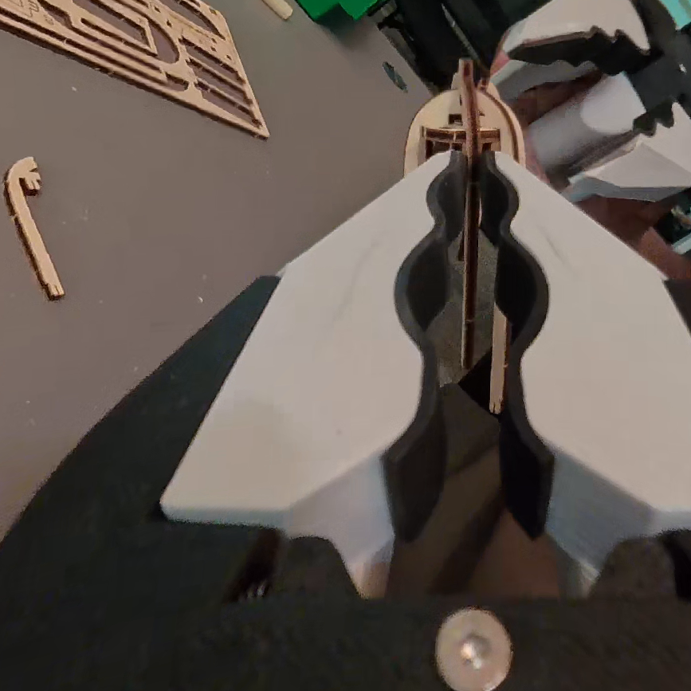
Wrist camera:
From the camera, how far is the point at (318, 562)? Give it in centimetres.
6.6

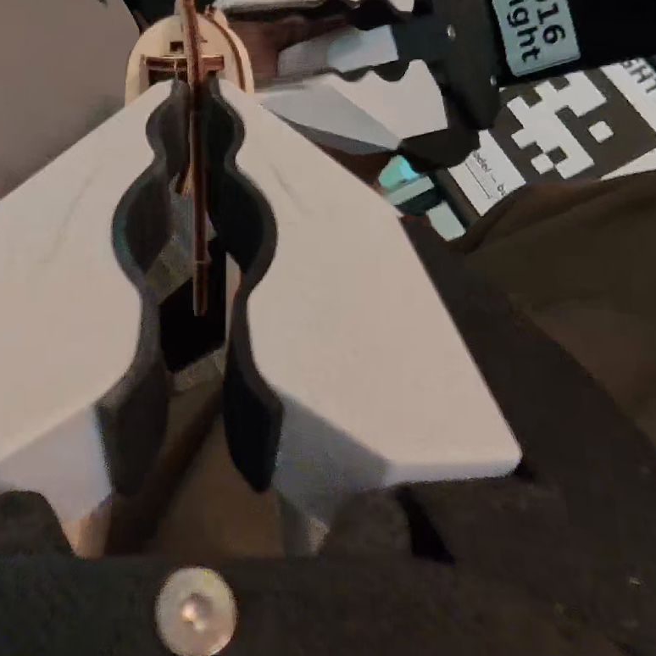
From the camera, how far is the point at (321, 411)? Give it in centimetres.
7.4

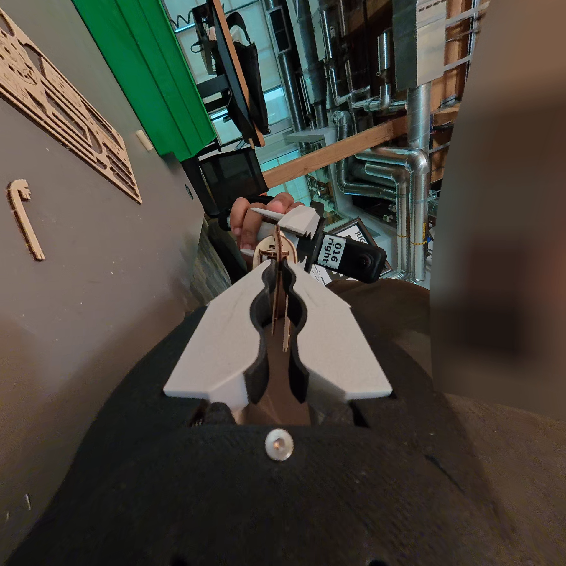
From the camera, how far is the point at (556, 565)? Give it in centimetres.
12.7

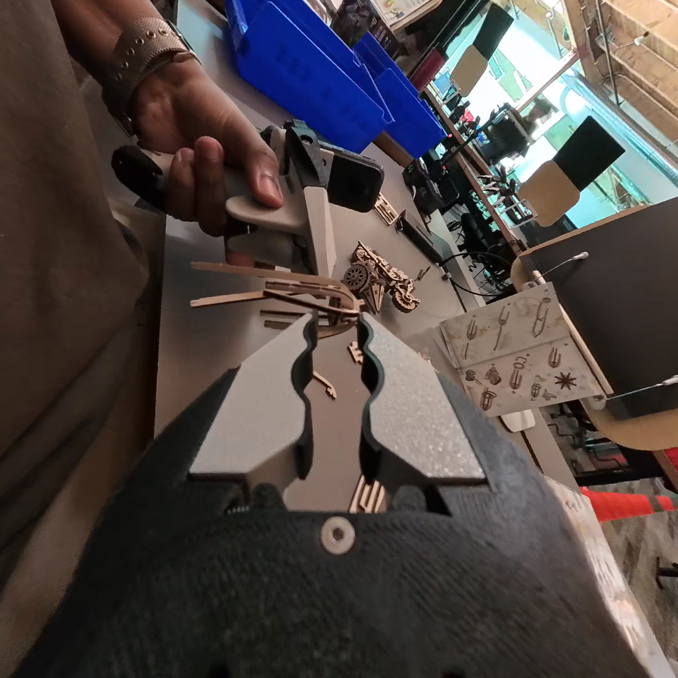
From the camera, how far is the point at (638, 467)? Give it in centimetres.
137.9

